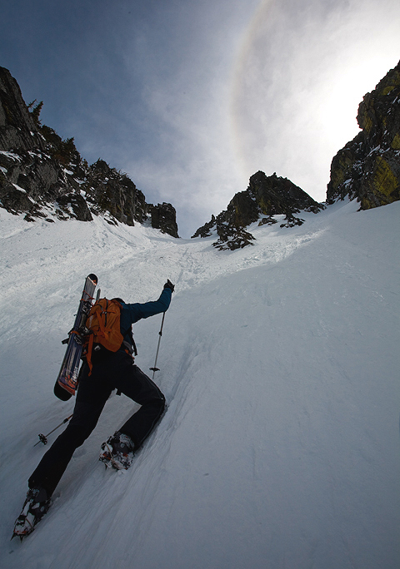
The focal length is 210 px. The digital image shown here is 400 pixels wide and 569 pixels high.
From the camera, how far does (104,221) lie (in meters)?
26.2

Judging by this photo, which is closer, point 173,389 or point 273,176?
point 173,389

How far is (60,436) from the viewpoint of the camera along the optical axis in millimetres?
2441

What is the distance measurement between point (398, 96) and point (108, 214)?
116 feet

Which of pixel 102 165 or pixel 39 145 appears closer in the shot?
pixel 39 145

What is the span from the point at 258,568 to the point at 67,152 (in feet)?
156

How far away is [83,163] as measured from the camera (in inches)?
1549

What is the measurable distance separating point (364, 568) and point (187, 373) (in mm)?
2656

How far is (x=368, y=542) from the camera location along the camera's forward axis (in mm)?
1381

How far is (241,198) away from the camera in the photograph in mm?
48094

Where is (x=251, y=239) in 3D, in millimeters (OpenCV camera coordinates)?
(5070, -4493, 20766)

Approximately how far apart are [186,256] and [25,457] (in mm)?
15133

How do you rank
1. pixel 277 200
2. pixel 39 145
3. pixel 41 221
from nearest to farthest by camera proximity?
pixel 41 221
pixel 39 145
pixel 277 200

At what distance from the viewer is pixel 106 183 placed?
1430 inches

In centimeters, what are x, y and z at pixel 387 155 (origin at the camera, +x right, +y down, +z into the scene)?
(1665, -1141, 1859)

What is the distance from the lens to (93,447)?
2.90m

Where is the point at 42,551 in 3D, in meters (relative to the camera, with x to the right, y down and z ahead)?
(-1.37, 2.33, 1.83)

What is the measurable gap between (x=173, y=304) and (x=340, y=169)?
2321 inches

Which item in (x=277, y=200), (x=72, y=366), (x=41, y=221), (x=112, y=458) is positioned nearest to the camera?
(x=112, y=458)

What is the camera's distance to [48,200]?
882 inches

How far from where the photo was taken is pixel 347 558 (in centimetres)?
133

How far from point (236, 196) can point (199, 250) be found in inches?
1390
